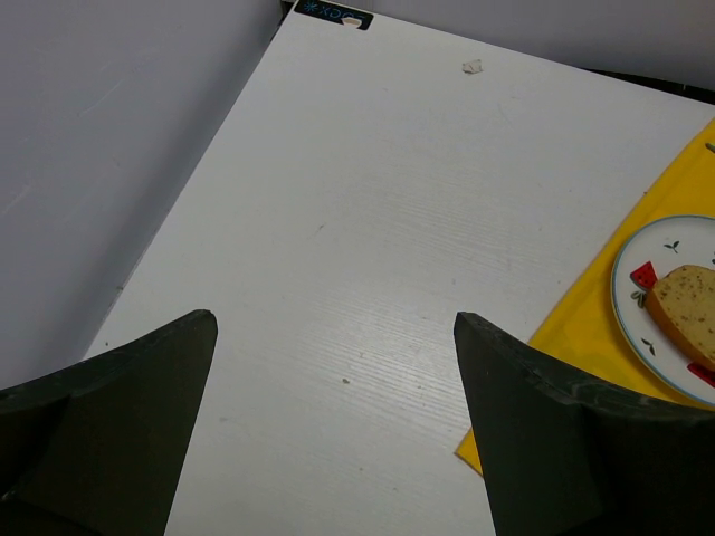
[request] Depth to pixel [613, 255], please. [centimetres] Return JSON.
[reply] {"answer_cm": 47.3}
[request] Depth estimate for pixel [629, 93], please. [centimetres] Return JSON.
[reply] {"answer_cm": 56.3}
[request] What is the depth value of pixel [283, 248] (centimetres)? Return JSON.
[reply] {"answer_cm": 47.8}
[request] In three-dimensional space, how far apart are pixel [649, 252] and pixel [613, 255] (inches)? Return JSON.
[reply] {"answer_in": 1.4}
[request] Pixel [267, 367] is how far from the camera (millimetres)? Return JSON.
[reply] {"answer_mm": 430}
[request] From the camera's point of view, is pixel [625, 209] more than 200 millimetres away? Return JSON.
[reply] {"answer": true}
